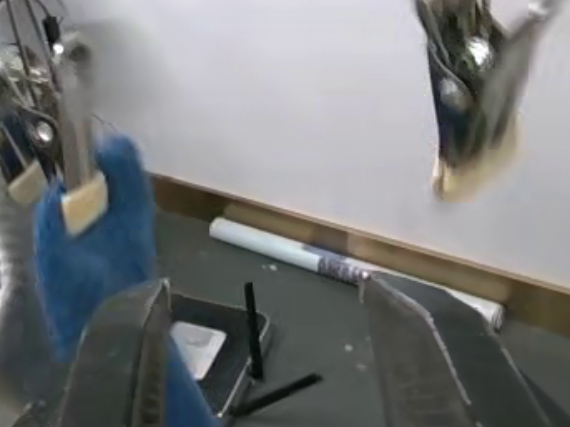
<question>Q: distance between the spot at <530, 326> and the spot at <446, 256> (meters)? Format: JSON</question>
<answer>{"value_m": 0.169}</answer>
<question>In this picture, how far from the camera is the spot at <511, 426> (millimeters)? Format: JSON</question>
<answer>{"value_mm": 66}</answer>
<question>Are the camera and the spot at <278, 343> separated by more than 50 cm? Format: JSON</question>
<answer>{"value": true}</answer>
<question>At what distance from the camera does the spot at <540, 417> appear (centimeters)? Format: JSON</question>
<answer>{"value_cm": 6.8}</answer>
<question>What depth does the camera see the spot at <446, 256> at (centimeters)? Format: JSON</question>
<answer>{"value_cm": 111.3}</answer>
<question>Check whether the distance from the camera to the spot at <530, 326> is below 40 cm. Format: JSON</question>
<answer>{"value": false}</answer>
